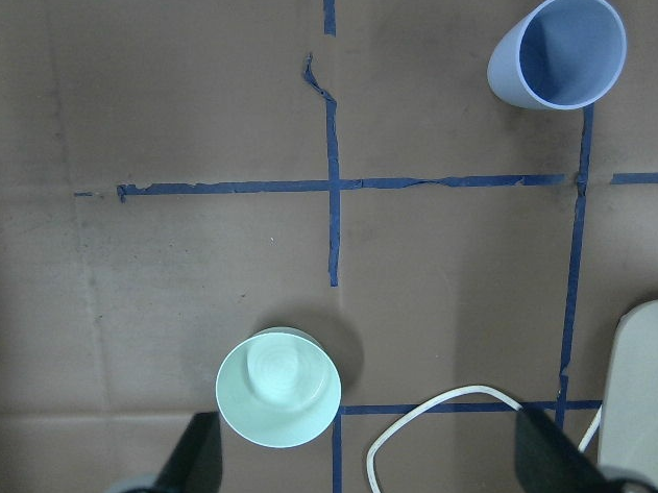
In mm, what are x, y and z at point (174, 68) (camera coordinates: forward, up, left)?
(435, 161, 139)

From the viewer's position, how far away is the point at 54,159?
1.494ft

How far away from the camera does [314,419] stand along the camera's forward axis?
482 millimetres

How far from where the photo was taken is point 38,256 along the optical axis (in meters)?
0.477

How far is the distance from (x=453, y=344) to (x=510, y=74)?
0.868 feet

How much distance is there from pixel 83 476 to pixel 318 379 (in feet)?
0.942

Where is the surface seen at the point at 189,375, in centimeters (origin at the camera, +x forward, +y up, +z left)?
(50.4, -13.5, 14.5)

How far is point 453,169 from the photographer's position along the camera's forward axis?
0.453 metres

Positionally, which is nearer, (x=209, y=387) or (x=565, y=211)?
(x=565, y=211)

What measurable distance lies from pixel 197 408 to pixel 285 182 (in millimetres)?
257

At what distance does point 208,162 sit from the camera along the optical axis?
45.4cm

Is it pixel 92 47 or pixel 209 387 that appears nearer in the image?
pixel 92 47

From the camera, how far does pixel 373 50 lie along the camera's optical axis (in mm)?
430

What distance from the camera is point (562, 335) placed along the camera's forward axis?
0.489 metres

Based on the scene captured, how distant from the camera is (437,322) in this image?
48.7cm

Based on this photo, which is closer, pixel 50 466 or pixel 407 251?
pixel 407 251

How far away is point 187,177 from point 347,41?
0.194m

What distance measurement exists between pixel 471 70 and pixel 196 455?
1.352 ft

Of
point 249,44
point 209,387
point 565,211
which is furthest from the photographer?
point 209,387

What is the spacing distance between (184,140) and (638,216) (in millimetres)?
440

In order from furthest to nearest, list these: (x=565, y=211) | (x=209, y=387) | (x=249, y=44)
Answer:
(x=209, y=387)
(x=565, y=211)
(x=249, y=44)

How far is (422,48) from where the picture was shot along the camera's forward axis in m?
0.430

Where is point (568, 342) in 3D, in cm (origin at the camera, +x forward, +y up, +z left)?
(49.1, -9.8, -24.5)
